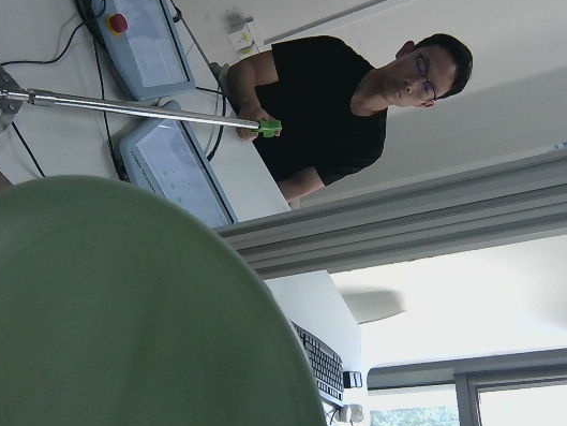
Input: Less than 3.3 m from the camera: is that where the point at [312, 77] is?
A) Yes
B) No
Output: A
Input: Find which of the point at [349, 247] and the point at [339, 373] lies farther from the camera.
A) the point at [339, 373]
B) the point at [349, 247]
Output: A
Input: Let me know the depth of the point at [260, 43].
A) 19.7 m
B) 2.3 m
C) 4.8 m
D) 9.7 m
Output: B
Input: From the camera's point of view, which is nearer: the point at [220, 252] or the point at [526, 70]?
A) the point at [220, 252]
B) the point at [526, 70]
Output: A
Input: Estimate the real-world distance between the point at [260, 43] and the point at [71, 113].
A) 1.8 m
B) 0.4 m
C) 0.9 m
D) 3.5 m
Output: A
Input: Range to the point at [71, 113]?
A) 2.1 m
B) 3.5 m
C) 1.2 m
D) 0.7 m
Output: D
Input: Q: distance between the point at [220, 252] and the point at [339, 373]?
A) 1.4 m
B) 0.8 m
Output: A
